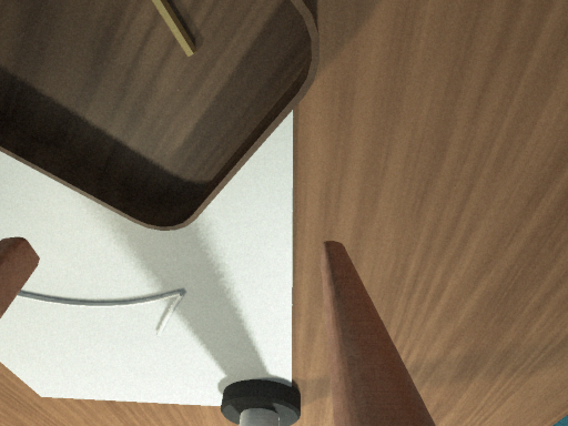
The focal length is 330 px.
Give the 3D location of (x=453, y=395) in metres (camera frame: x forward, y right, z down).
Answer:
(0.361, 0.185, 0.200)

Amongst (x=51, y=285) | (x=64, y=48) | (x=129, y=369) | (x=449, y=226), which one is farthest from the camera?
(x=129, y=369)

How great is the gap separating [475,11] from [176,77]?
12.9 cm

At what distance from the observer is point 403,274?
0.782 feet

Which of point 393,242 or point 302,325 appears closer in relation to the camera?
point 393,242

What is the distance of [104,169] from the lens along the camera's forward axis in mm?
186

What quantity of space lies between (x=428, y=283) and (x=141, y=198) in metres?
0.206

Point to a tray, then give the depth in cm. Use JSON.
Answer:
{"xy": [148, 98], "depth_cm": 15.8}

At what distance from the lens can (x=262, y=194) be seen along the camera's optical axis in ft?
0.641

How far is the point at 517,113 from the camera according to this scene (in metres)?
0.160

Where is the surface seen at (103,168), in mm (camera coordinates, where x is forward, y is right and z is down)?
(185, -101, -25)

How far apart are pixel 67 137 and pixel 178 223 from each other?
0.073 meters

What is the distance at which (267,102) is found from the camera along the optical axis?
15.6 centimetres

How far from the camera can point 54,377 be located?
1.242 feet

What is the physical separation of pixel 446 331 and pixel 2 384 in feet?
1.684

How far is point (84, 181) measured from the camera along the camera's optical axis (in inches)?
6.84

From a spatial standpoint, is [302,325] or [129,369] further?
[129,369]

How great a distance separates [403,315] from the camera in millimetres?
271
